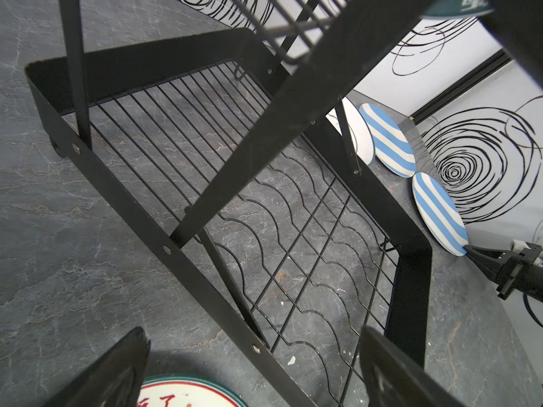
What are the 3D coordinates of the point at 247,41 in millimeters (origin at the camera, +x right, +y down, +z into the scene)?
(-37, -223, 334)

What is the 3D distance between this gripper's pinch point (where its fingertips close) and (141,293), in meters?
0.145

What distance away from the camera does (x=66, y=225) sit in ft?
0.586

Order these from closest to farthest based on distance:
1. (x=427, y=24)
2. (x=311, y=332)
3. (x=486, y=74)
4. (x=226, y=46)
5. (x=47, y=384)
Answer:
(x=47, y=384)
(x=311, y=332)
(x=226, y=46)
(x=427, y=24)
(x=486, y=74)

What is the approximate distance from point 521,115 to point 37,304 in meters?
0.982

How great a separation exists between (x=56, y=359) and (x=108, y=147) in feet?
0.570

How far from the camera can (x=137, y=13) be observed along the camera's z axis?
0.315 m

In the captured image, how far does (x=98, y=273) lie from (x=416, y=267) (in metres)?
0.393

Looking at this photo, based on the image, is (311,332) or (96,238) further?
(311,332)

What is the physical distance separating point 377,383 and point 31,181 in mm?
269

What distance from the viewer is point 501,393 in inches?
17.13

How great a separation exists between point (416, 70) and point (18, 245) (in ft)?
2.846

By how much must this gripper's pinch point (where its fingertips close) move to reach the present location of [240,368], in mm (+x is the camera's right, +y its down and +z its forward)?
(-23, 95, 118)

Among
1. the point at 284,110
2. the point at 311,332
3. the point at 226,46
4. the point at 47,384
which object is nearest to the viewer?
the point at 284,110

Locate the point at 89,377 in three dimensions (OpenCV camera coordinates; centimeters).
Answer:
(-5.2, 4.6, 6.0)

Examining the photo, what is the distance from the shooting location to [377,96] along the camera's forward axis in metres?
0.725

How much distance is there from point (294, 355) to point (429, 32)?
0.723 meters

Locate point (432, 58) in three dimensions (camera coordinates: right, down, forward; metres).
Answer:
(0.422, -0.361, 0.643)

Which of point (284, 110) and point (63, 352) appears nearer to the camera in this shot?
point (284, 110)

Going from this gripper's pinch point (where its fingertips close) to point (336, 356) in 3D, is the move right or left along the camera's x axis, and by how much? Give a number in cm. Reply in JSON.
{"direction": "right", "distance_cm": 8.3}

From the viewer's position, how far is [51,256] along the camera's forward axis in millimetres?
165

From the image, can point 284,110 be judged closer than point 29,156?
Yes

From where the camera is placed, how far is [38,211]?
0.172 meters

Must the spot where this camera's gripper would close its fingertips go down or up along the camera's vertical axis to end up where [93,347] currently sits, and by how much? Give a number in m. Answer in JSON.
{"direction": "down", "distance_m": 0.050}

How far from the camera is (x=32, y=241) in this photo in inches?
6.41

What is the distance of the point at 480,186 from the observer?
2.245ft

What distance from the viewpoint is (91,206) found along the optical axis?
19.4 cm
